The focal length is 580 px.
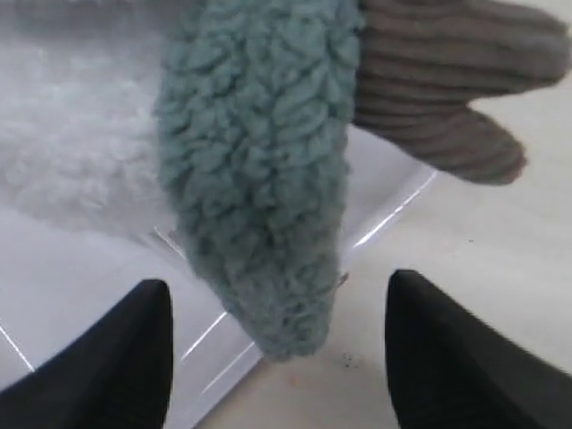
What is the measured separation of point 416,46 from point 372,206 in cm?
12.8

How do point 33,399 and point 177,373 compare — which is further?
point 177,373

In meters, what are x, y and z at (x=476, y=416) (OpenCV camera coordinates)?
(0.024, 0.025, 0.077)

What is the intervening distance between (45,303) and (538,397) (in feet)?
0.644

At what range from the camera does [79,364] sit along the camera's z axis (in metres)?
0.082

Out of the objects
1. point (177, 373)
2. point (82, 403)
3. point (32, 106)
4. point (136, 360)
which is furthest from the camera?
point (177, 373)

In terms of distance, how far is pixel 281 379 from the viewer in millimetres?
222

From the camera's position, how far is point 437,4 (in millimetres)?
99

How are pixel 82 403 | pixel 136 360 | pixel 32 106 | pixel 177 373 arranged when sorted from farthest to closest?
pixel 177 373 → pixel 32 106 → pixel 136 360 → pixel 82 403

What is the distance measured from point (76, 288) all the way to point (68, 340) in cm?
2.0

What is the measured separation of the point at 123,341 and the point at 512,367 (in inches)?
2.16

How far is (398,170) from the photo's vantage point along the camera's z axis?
22.7 cm

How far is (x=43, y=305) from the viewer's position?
225 millimetres

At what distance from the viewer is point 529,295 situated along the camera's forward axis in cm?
22.4

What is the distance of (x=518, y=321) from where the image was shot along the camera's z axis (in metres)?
0.223

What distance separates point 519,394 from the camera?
0.074 meters

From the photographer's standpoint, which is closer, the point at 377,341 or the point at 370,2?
the point at 370,2

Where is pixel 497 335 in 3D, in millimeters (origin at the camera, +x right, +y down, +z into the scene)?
(31, 18, 90)

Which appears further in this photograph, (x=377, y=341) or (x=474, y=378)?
(x=377, y=341)

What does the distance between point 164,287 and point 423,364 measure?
0.159 ft

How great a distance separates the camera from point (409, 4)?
0.099 meters

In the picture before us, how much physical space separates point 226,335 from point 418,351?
13.1cm

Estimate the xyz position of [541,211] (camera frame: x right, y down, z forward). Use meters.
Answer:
(0.096, -0.001, 0.228)
